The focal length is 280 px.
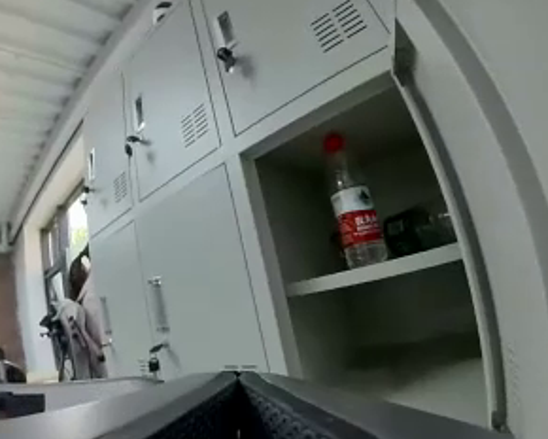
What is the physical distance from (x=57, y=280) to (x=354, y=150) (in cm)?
382.9

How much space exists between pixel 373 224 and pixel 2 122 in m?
2.872

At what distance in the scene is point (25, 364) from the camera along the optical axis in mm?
3021

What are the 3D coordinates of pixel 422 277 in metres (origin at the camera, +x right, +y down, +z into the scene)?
(0.348, 0.132, 0.630)

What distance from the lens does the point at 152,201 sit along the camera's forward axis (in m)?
0.553

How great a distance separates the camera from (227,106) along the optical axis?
451mm

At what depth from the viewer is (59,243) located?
9.467 ft

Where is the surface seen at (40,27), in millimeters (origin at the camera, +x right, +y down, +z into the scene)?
(-1393, -1206, 1219)

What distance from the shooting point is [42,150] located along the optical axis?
7.458 feet

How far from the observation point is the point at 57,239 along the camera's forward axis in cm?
293.2

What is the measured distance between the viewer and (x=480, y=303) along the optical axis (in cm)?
24.6

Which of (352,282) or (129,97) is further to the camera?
(129,97)

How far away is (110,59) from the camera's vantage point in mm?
1466

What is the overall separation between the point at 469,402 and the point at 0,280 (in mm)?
5215

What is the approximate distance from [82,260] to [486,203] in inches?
56.70

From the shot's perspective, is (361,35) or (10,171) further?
(10,171)

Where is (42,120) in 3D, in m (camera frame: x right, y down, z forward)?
(-1.991, -0.890, 1.945)

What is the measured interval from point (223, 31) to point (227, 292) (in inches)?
18.20

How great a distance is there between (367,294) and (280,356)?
0.396 m

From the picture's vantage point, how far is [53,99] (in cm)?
179.7

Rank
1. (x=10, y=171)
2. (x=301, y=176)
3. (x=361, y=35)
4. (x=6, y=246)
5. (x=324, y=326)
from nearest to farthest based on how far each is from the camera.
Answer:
(x=361, y=35)
(x=324, y=326)
(x=301, y=176)
(x=10, y=171)
(x=6, y=246)

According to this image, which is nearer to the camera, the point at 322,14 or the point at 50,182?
the point at 322,14

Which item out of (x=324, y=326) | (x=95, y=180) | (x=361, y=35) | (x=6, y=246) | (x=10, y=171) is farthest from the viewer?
(x=6, y=246)
